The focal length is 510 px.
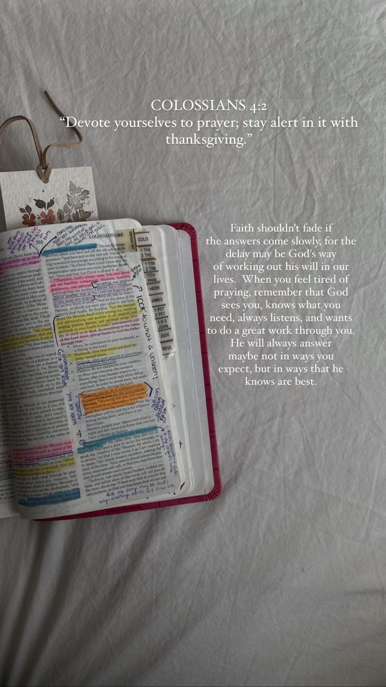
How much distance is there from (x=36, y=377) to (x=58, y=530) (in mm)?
147

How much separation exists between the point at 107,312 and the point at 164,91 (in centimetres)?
22

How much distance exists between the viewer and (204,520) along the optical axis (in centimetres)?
48

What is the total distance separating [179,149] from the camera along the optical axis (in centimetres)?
48

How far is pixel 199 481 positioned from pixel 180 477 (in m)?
0.02

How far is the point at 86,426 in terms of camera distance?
0.44m

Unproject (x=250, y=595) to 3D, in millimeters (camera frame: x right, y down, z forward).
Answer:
(53, 235, 478)

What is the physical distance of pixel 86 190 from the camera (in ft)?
1.51

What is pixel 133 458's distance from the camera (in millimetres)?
444

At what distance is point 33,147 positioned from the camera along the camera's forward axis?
18.4 inches

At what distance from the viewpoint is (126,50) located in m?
0.47

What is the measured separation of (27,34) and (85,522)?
449 millimetres

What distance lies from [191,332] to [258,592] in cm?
25

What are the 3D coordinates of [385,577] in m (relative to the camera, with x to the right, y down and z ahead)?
(0.18, 0.22, 0.48)

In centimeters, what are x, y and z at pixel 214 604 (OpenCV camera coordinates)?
(2, 24, 48)

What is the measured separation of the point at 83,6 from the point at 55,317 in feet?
0.96

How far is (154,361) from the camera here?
449mm

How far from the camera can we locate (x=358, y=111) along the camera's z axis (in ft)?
1.59
